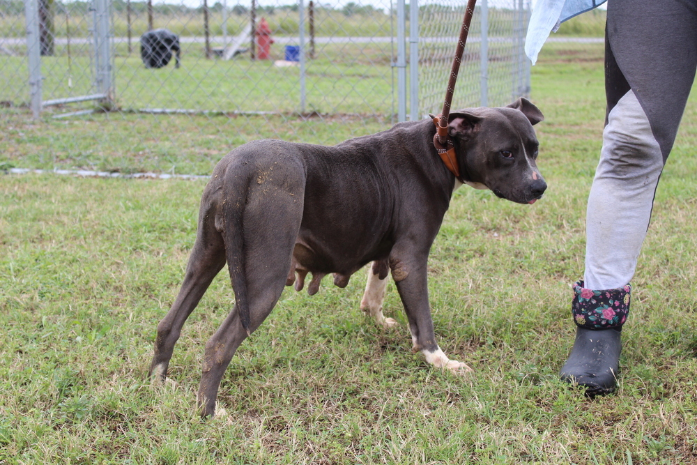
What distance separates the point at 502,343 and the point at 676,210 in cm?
234

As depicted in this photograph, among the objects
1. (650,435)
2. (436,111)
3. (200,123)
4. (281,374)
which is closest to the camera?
(650,435)

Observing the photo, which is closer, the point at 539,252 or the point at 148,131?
the point at 539,252

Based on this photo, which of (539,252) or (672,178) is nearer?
(539,252)

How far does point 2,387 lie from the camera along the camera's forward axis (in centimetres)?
239

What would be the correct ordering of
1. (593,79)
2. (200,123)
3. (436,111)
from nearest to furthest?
(436,111) → (200,123) → (593,79)

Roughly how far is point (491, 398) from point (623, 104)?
3.87 ft

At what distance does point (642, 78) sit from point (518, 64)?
838cm

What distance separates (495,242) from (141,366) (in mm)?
2334

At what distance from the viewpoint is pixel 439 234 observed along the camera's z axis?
4.13 meters

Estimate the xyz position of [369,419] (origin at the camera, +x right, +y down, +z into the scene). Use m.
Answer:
(0.08, 0.66, 2.31)

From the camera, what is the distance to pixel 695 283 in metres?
3.30

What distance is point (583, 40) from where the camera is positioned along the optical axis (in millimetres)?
21781

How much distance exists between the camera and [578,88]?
13125mm

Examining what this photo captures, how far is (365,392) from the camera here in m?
2.50

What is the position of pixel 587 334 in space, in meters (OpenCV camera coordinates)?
(0.95, 0.40, 2.58)

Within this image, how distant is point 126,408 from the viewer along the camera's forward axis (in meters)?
2.29

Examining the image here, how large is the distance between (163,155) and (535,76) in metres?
12.1

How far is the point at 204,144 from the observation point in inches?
269

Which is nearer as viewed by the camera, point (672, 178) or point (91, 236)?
point (91, 236)

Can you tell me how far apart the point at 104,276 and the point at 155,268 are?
10.5 inches

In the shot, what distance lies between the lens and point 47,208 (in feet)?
14.9

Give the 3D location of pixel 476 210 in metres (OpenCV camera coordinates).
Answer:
(0.91, -0.16, 4.61)
